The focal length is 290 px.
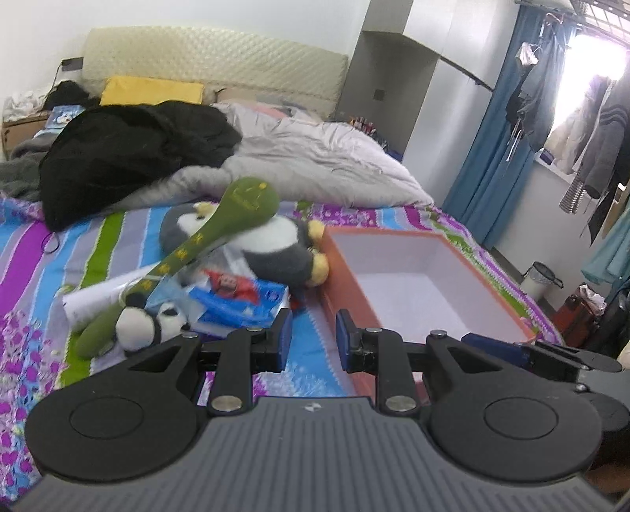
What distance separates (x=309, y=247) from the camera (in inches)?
22.77

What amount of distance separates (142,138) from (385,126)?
1994 millimetres

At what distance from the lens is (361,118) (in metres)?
2.164

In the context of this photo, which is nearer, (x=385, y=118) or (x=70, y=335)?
(x=70, y=335)

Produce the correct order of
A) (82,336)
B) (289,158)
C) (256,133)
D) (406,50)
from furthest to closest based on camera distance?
1. (406,50)
2. (256,133)
3. (289,158)
4. (82,336)

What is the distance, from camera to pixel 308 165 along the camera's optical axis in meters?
0.845

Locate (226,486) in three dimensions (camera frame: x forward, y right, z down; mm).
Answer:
(36, -15, 40)

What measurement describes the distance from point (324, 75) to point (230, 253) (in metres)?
1.870

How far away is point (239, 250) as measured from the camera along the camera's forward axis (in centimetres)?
48.6

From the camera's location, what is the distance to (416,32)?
140.5 cm

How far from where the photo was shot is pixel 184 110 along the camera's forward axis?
0.879m

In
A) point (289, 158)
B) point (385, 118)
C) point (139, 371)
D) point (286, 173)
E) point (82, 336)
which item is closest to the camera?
point (139, 371)

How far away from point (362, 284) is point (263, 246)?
0.800ft

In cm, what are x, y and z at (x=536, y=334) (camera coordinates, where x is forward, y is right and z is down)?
(60.2, 59.8, 23.6)

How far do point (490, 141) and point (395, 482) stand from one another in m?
2.691

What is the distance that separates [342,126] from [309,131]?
276 millimetres

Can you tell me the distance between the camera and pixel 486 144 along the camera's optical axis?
211.1 centimetres

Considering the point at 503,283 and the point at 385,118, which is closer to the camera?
the point at 503,283

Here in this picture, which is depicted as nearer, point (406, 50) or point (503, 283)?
point (503, 283)

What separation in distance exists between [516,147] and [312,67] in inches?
65.30

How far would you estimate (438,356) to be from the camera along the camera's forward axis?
8.1 centimetres

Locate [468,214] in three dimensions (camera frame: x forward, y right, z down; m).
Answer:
(2.376, 1.374, -0.296)

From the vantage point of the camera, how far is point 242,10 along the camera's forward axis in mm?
1418
